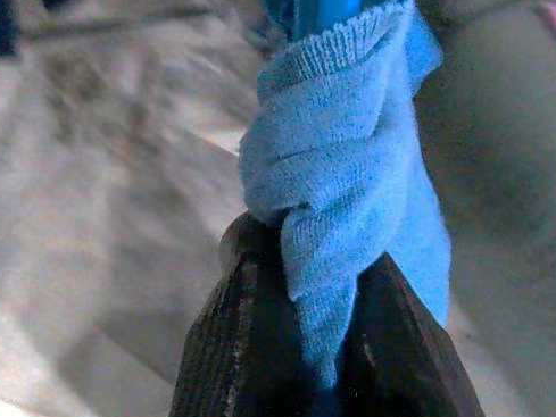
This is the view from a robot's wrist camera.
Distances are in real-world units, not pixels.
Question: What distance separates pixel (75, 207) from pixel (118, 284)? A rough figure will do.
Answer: Approx. 18 cm

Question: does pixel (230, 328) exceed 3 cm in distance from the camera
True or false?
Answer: True

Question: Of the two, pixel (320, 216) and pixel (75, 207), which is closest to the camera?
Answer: Pixel (320, 216)

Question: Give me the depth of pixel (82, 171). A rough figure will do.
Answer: Approx. 89 cm

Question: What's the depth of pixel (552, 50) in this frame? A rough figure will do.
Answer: Approx. 58 cm

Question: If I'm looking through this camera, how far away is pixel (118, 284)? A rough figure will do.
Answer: Approx. 79 cm

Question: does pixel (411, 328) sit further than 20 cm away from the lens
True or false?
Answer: False

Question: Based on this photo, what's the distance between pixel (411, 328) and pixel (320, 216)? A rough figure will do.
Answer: Approx. 2 cm

